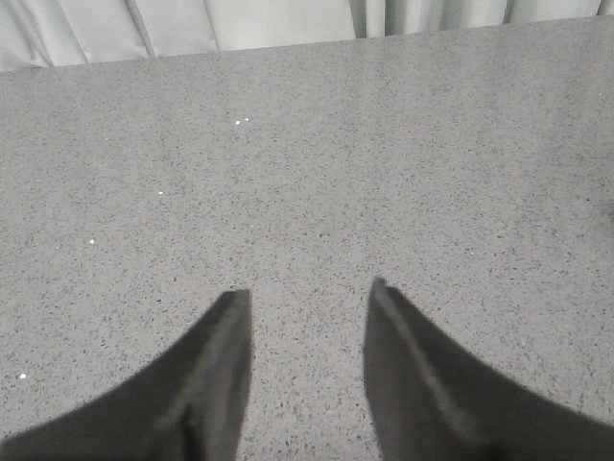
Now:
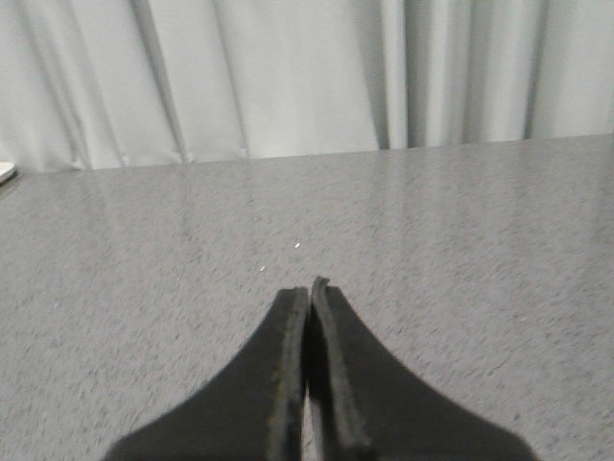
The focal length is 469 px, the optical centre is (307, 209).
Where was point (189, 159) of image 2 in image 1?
[155, 53]
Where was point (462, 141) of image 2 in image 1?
[441, 27]
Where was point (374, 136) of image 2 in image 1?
[351, 24]
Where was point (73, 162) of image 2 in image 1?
[32, 60]
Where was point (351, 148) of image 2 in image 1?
[326, 38]
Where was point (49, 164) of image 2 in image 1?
[7, 63]
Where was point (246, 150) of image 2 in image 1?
[215, 42]
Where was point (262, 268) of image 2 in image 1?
[244, 201]
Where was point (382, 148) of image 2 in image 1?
[358, 36]
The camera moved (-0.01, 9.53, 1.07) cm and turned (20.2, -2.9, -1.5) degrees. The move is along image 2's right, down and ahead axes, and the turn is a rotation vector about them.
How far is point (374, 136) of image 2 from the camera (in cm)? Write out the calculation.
Same point in image 1: (351, 24)
Lens distortion: small
Without the rotation = (351, 24) rotated by (-20.2, 2.9, 1.5) degrees = (374, 199)
Parallax in y = 199 − 136 = 63 px
Pixels from centre = 199 − 209 = -10 px
Depth = (focal length × move down − pixels from centre × move ahead) / parallax = (469 × 9.53 − (-10) × 1.07) / 63 = (4469.57 − (-10.7)) / 63 = 4480.27 / 63 = 71.1 cm
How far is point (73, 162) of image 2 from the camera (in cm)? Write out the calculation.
Same point in image 1: (32, 60)
Lens distortion: small
Without the rotation = (32, 60) rotated by (-20.2, 2.9, 1.5) degrees = (77, 225)
Parallax in y = 225 − 162 = 63 px
Pixels from centre = 225 − 209 = 16 px
Depth = (focal length × move down − pixels from centre × move ahead) / parallax = (469 × 9.53 − 16 × 1.07) / 63 = (4469.57 − 17.12) / 63 = 4452.45 / 63 = 70.7 cm
